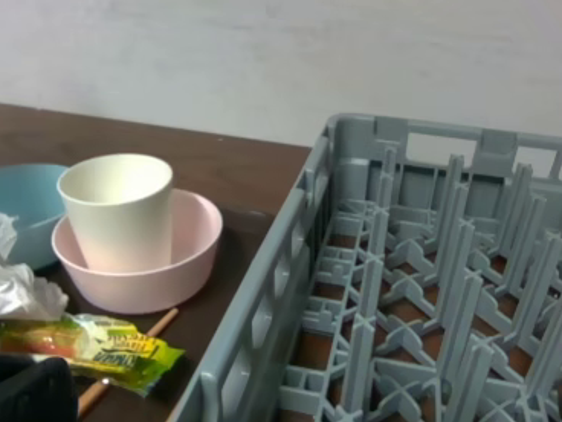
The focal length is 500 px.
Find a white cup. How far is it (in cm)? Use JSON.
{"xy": [116, 187], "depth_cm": 35.9}
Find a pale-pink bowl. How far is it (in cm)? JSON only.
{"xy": [142, 291], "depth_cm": 32.6}
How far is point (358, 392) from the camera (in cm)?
24.5
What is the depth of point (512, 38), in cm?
51.8
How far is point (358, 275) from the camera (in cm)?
38.2
